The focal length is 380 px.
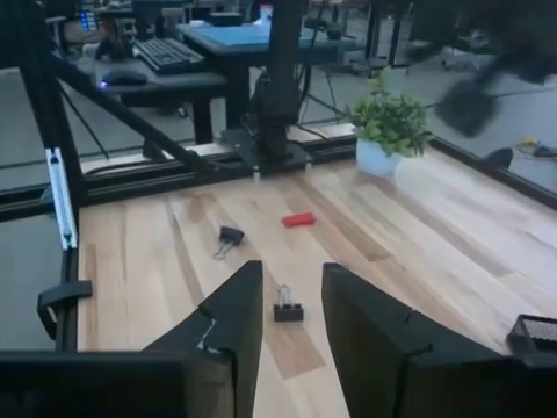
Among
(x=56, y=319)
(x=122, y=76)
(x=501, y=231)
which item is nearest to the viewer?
(x=56, y=319)

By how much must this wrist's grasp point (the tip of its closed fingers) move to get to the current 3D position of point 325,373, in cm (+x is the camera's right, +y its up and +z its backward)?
(4.1, -14.2, -26.0)

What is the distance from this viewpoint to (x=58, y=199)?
524mm

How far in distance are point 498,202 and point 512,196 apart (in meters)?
0.042

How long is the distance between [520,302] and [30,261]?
197.6 centimetres

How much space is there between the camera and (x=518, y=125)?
3.385 m

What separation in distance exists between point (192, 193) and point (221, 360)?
620 millimetres

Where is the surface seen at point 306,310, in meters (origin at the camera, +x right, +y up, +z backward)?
(0.032, -0.118, -0.436)

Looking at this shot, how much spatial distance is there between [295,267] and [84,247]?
0.984 feet

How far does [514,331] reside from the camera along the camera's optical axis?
1.302 feet

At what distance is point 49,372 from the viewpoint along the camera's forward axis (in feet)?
0.110

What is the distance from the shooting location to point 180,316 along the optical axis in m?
0.421

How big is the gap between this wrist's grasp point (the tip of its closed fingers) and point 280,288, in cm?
36.4

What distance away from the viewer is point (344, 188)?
2.246ft

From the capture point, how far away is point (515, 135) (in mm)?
3224

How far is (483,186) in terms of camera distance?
0.706m

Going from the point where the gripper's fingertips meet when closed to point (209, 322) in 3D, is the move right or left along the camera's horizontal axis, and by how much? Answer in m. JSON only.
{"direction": "left", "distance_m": 0.017}

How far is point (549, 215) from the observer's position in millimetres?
626

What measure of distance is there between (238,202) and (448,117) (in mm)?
392

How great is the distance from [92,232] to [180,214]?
13.5 cm

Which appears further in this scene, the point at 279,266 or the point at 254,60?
the point at 254,60

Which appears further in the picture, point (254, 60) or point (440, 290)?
point (254, 60)

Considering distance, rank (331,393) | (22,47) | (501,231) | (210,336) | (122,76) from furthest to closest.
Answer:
(122,76) > (501,231) > (22,47) > (331,393) > (210,336)

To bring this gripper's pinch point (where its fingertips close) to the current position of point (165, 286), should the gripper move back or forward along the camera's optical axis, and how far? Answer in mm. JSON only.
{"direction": "forward", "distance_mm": 352}

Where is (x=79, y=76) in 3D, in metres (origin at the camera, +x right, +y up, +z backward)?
(-0.281, 0.187, -0.511)

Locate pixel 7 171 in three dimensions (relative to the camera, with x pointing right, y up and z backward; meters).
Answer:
(-1.965, 0.273, -2.589)

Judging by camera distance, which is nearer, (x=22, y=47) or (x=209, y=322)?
(x=209, y=322)
